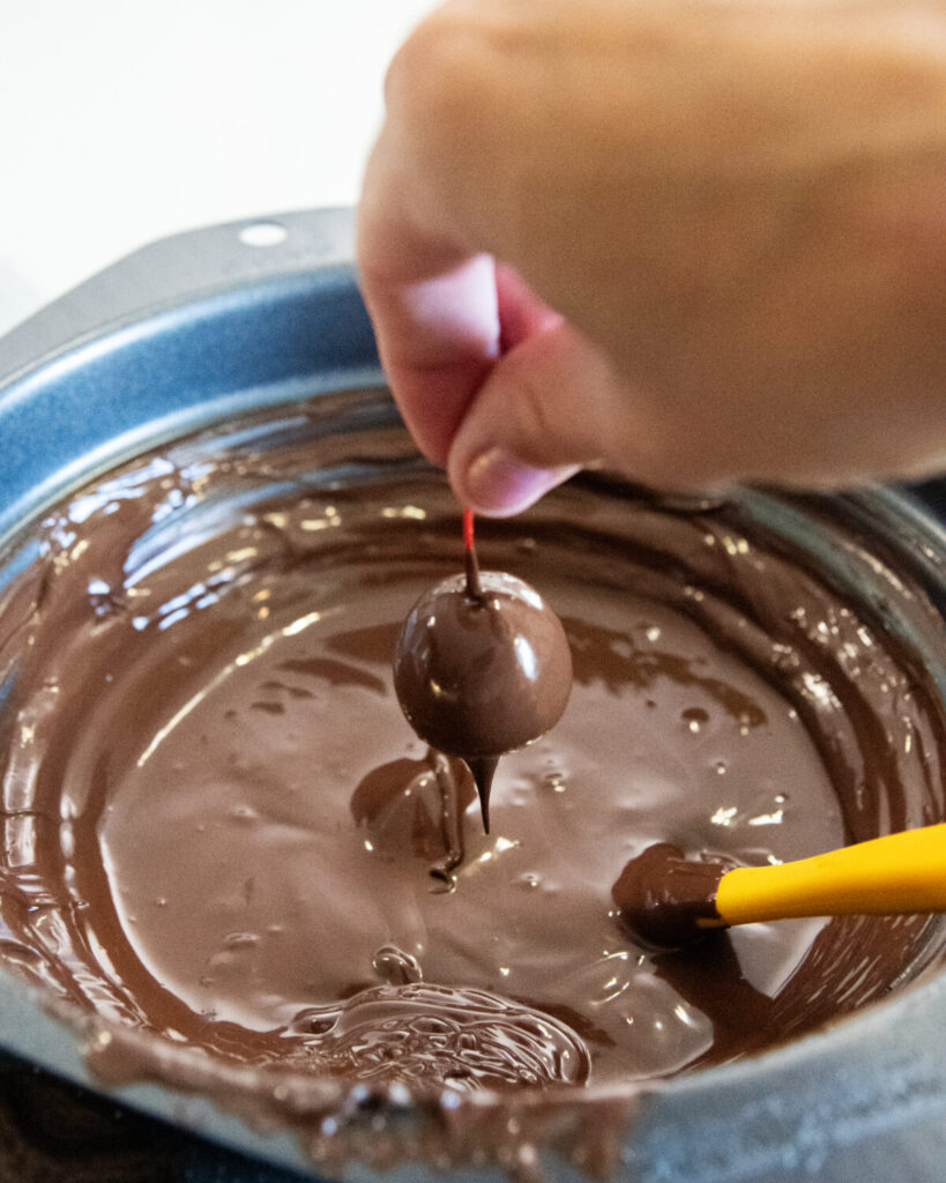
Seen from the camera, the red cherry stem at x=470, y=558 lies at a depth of 27.7 cm.
